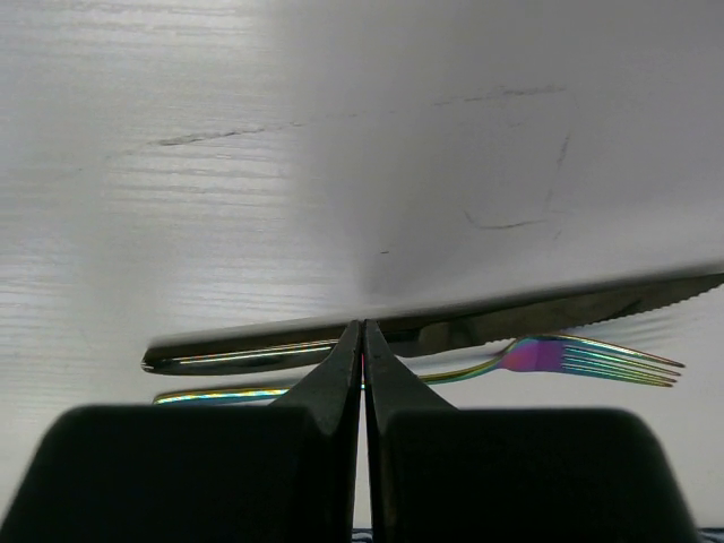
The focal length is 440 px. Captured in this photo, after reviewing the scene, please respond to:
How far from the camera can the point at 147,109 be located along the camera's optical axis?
0.362 feet

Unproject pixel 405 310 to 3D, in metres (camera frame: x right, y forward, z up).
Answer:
(0.014, 0.160, -0.013)

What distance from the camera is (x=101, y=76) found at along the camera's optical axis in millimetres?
105

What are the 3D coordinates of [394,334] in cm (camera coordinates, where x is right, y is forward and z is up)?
(1.1, 16.5, -2.2)

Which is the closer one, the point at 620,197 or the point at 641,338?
the point at 620,197

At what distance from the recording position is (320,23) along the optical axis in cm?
9.8

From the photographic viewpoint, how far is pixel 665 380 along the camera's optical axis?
189 millimetres

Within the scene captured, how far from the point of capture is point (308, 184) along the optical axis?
125 mm

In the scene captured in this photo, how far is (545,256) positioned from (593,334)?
0.158 ft

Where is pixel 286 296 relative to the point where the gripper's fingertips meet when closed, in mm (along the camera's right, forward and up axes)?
(-26, 5, 10)

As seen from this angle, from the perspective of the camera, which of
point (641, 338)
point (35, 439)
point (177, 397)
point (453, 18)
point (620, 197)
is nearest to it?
point (453, 18)

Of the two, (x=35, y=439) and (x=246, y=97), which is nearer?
(x=246, y=97)

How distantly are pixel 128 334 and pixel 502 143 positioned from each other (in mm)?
147

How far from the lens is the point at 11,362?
17.6 centimetres

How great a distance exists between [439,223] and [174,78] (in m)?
0.081

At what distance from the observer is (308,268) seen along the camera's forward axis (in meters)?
0.146

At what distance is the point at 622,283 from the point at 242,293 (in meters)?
0.132

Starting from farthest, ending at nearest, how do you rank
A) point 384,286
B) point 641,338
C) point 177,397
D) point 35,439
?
point 35,439
point 177,397
point 641,338
point 384,286

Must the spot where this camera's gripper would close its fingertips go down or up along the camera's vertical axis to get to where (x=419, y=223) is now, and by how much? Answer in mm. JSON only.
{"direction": "up", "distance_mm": 33}

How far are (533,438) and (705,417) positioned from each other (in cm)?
24.3

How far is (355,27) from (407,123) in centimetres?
2.6

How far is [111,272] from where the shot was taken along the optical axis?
0.145 metres

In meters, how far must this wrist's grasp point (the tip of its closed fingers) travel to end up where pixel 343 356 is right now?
0.041

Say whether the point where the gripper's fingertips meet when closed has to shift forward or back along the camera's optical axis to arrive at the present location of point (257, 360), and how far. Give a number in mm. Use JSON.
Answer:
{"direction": "forward", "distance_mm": 23}

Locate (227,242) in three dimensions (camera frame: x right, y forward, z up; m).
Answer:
(-0.043, 0.139, 0.010)

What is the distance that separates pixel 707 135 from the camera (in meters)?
0.117
